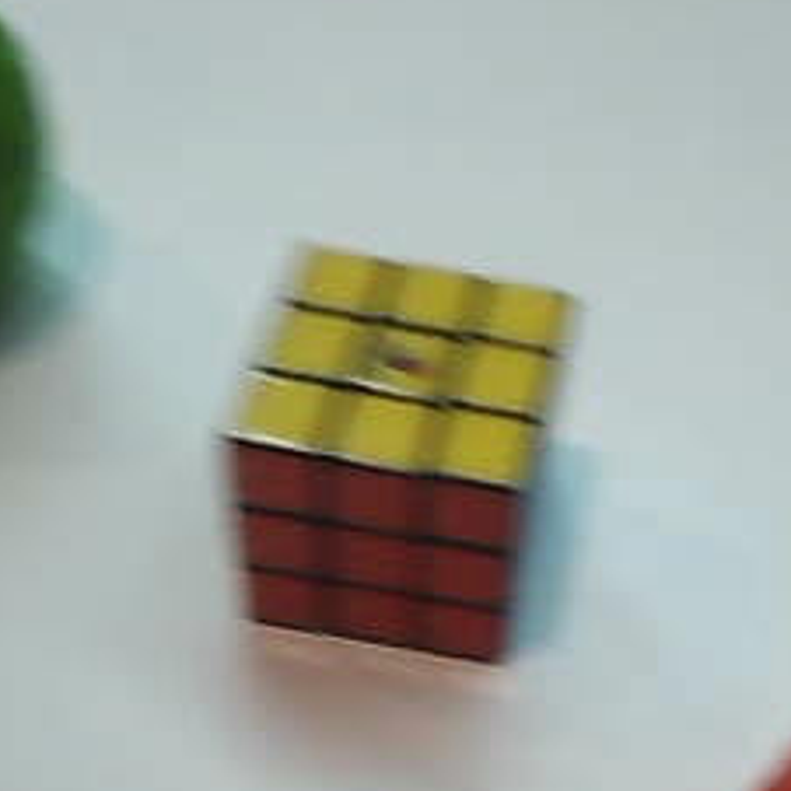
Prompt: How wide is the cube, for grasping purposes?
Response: 6.2 centimetres.

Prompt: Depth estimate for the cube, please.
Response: 32.3 centimetres.

